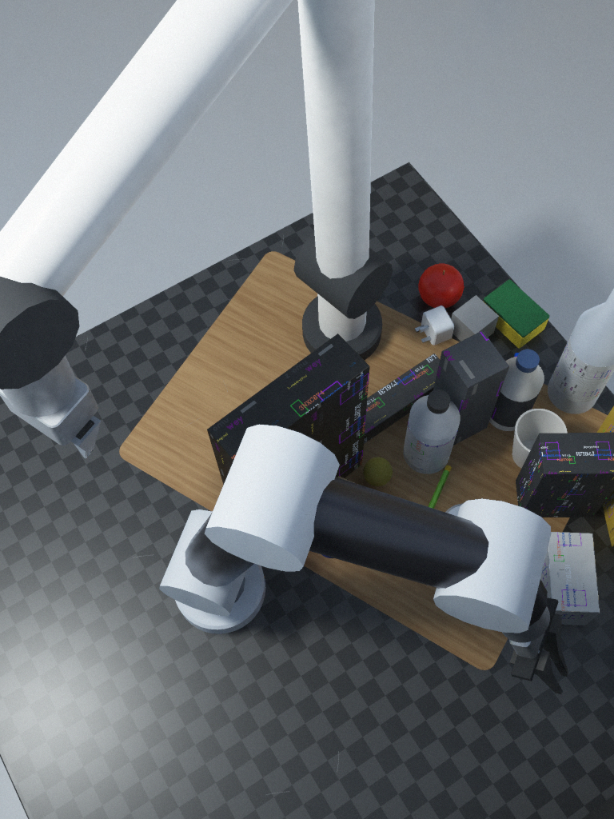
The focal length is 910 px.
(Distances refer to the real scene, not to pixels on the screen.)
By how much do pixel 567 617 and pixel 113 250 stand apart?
153.7 centimetres

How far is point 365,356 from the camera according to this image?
4.666 ft

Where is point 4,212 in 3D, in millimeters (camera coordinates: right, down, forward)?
(-789, -514, 2367)

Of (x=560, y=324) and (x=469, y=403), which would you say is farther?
(x=560, y=324)

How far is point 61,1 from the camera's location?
8.868 feet

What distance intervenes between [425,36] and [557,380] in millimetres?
1623

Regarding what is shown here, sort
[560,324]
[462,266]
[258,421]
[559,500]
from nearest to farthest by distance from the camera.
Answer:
[258,421] < [559,500] < [462,266] < [560,324]

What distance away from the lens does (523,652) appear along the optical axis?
0.99 m

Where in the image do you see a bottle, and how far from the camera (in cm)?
(431,433), 123.2 cm

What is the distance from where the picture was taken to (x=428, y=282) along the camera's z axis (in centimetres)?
142.8

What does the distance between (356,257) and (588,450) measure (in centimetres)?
39.5

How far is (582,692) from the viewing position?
1210mm

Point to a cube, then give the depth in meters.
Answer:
(473, 319), 1.405 meters

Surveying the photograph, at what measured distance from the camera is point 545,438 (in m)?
1.18

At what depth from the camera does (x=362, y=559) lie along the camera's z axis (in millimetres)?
856

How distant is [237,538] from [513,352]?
76.3 cm

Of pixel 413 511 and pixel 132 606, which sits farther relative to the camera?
pixel 132 606

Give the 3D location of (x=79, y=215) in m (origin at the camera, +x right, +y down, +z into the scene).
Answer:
(-0.188, -0.160, 0.751)

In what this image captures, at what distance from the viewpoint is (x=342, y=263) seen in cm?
121.9
